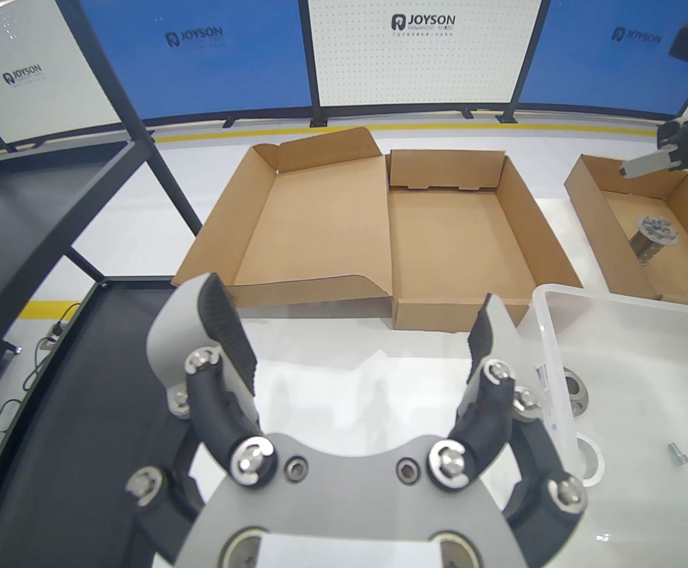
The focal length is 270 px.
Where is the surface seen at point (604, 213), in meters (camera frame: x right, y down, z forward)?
(0.387, -0.105, 0.379)

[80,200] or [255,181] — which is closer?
[80,200]

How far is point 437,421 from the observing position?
273mm

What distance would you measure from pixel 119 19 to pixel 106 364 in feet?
6.294

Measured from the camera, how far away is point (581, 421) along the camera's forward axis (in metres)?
0.266

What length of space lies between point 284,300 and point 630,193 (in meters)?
0.669

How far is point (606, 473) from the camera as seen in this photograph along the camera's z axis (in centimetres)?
23.6

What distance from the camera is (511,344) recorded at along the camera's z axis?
0.091 m

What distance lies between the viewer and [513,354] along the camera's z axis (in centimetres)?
8.8

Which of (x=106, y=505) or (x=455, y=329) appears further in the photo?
(x=106, y=505)

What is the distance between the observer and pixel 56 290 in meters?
0.993

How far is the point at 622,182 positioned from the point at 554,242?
31.4 cm

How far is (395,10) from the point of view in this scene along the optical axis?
4.452 ft

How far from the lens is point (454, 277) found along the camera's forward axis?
38.2 cm

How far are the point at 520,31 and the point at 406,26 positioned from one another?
675mm

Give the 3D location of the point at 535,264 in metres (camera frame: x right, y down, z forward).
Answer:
(0.268, -0.027, 0.370)

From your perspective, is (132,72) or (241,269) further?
(132,72)
